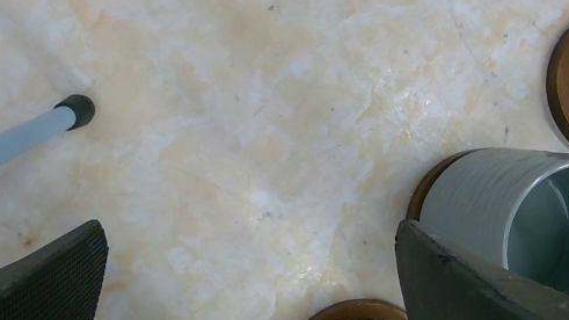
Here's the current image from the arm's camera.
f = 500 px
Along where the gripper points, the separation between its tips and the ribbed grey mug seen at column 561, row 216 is 10 cm.
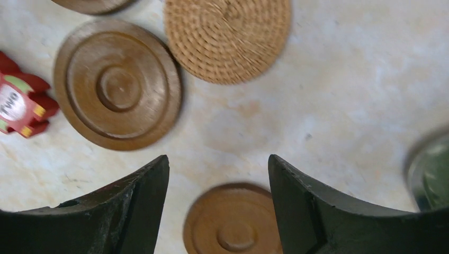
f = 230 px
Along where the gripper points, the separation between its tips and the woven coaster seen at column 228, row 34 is 9 cm.
